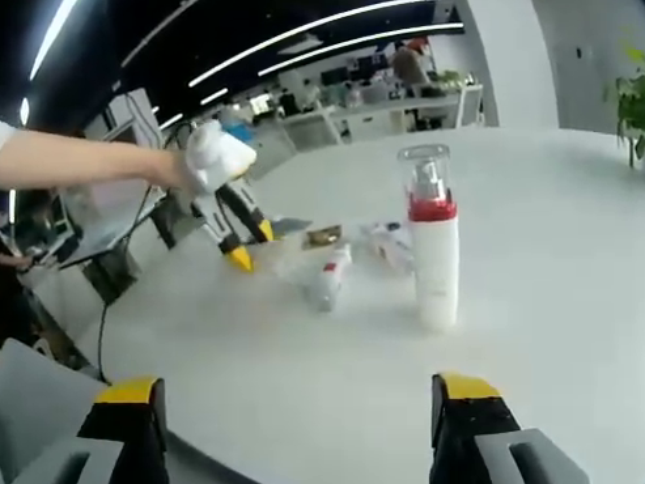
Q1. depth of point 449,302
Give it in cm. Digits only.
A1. 22.4

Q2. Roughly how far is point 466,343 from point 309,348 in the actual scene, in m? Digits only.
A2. 0.158

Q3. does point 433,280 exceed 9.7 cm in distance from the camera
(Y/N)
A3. Y

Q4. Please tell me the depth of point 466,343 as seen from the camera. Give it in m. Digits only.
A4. 0.221

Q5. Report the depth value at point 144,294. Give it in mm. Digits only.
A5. 486

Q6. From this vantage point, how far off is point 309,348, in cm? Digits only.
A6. 27.2

